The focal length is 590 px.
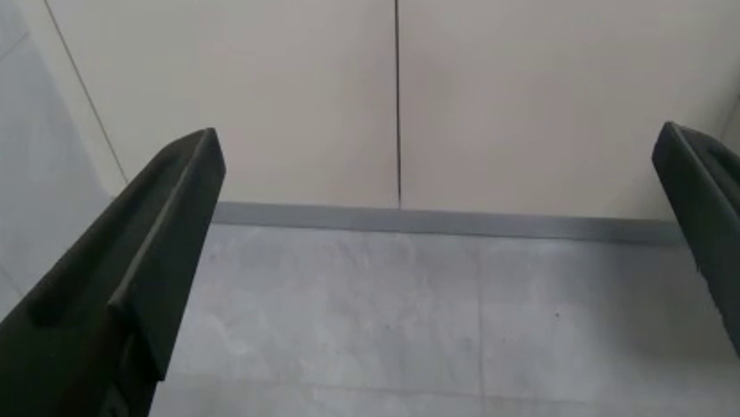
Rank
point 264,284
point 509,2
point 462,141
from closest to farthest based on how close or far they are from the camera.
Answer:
point 509,2 < point 462,141 < point 264,284

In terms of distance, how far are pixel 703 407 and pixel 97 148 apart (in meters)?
0.895

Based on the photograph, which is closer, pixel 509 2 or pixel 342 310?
pixel 509 2

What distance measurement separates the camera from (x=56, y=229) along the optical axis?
0.786 meters

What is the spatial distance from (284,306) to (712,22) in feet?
2.226

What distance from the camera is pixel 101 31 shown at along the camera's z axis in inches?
27.16

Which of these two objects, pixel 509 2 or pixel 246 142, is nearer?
pixel 509 2

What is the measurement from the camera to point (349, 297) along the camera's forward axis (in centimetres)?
90.8

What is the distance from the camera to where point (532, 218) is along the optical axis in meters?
0.943

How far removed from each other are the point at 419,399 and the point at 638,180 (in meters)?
0.420

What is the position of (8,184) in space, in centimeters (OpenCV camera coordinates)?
(-42.0, -2.9, 69.2)

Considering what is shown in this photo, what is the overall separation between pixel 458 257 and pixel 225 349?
384 mm

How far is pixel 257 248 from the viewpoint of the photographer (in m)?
0.986

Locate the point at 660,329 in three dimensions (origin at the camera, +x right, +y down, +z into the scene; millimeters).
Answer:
(422, 176, 840)

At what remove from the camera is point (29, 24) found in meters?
0.691

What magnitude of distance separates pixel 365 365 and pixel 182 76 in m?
0.455

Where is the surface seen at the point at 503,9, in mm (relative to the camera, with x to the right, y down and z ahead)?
(145, -216, 617)

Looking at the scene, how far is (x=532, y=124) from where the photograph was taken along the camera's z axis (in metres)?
0.732

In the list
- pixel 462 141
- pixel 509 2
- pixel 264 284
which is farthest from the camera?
pixel 264 284

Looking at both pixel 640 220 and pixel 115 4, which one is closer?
pixel 115 4

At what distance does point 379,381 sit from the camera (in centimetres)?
80.8

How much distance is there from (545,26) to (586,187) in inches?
10.71

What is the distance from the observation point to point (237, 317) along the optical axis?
0.888 metres
